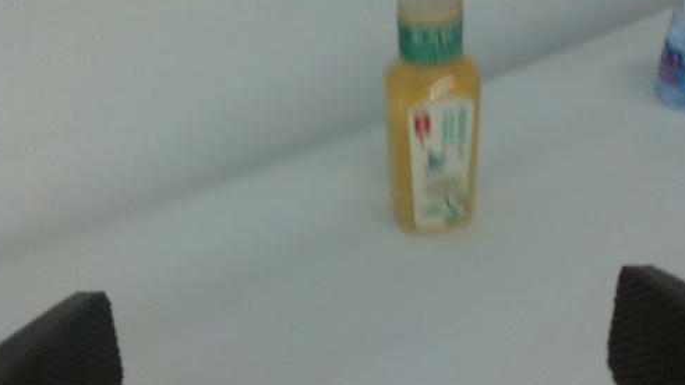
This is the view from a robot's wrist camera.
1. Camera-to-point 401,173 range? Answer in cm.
Around 45.1 centimeters
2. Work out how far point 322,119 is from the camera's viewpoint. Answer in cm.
Around 65.0 centimeters
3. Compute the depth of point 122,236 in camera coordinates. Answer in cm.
Around 53.0 centimeters
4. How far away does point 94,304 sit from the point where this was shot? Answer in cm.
Around 11.0 centimeters
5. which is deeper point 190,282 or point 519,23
Point 519,23
